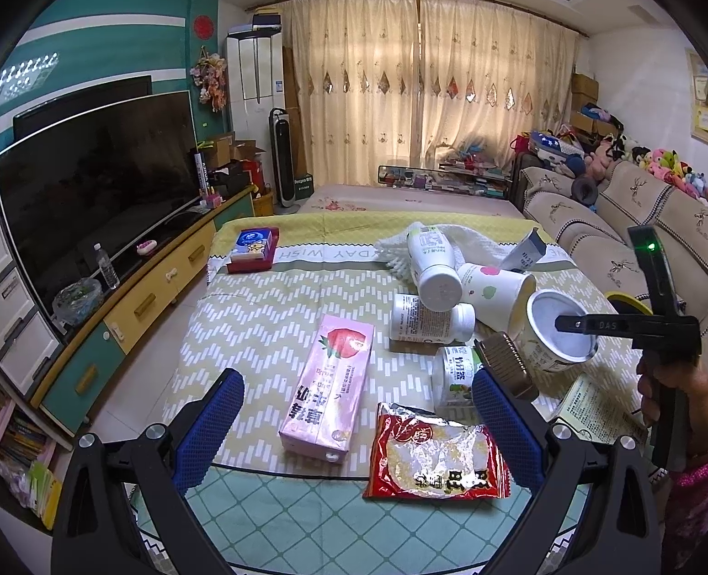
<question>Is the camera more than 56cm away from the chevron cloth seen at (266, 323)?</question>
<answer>Nope</answer>
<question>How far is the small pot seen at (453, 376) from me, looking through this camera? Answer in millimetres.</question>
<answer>196mm</answer>
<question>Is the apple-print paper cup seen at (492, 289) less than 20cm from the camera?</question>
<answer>Nope</answer>
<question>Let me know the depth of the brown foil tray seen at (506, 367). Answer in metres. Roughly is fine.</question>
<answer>0.19m</answer>
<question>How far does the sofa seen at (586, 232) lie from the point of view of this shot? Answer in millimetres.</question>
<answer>1142mm</answer>
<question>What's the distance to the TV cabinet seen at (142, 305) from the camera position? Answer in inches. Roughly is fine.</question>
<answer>44in</answer>
